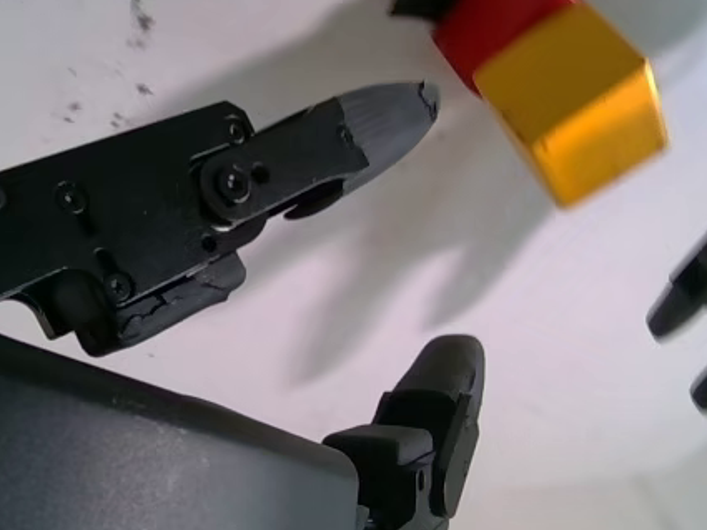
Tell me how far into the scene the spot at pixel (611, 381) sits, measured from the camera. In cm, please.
64.1 cm.
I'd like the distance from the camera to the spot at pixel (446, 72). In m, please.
0.323 m.
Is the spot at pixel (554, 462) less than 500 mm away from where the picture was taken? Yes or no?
No.
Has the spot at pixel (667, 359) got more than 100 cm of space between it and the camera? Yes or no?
No.
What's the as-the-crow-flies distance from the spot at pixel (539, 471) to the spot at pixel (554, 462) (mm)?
21 mm.
